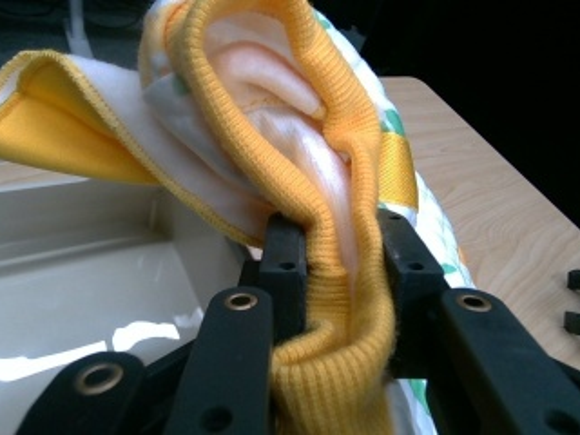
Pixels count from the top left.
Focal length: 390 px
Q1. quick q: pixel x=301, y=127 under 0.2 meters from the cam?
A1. yes

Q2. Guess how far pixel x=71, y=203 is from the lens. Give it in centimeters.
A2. Estimated at 26.3 centimeters.

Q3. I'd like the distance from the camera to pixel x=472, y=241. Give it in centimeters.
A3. 43.8 centimeters.

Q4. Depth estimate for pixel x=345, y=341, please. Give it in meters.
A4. Roughly 0.081 meters.

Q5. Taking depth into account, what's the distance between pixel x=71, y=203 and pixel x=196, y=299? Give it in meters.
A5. Close to 0.106 meters.

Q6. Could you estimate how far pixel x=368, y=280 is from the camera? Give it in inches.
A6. The camera is 3.4 inches from pixel x=368, y=280.

